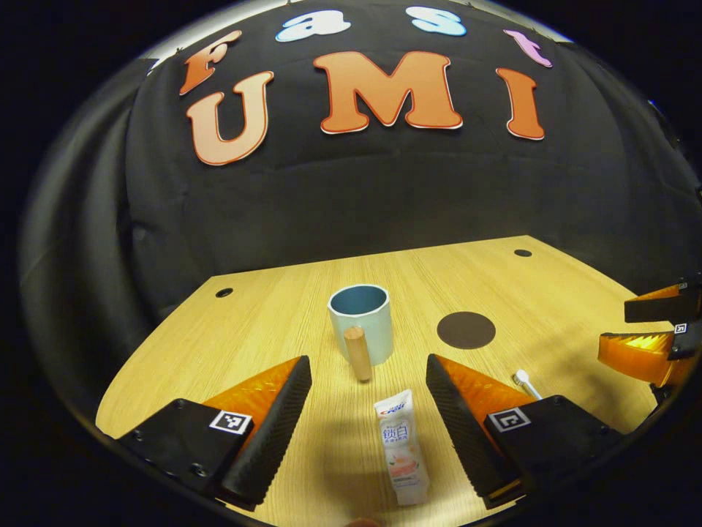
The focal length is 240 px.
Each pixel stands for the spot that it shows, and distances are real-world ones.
distance between the spot at pixel (468, 370) and the spot at pixel (475, 376) = 0.8 cm
nearer of the spot at pixel (310, 94) and the spot at pixel (280, 246) = the spot at pixel (310, 94)
closer to camera (the spot at pixel (468, 370) vs the spot at pixel (522, 146)) = the spot at pixel (468, 370)
range to the spot at pixel (289, 214) = 64.8 cm
